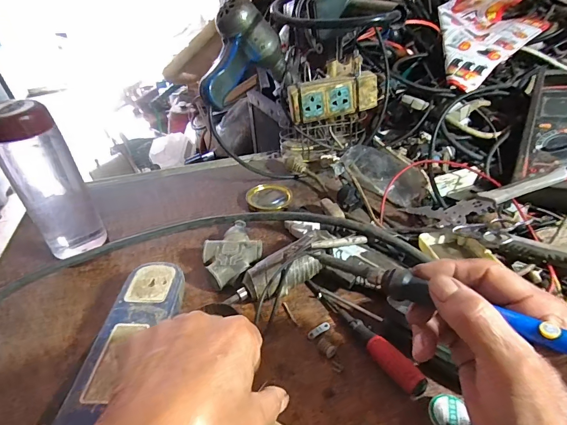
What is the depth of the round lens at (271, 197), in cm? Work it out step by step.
Edges: (245, 198), (292, 198)
Actual size parallel to the image plane ≈ 7.0 cm
Apparent size = 292 - 245 = 47 px
Focal length ≈ 360 px
Distance from the camera = focal length · actual size / apparent size = 360 · 7.0 / 47 = 53.6 cm
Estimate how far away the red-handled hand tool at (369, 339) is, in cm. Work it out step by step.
Edges: (310, 281), (424, 395)
Actual size parallel to the image plane ≈ 15.8 cm
Apparent size = √((424 - 310)² + (395 - 281)²) = 161 px
Distance from the camera = focal length · actual size / apparent size = 360 · 15.8 / 161 = 35.3 cm
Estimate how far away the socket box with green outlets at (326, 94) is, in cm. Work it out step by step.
Edges: (288, 105), (377, 89)
Actual size parallel to the image plane ≈ 13.8 cm
Apparent size = √((377 - 288)² + (105 - 89)²) = 90 px
Distance from the camera = focal length · actual size / apparent size = 360 · 13.8 / 90 = 55.2 cm
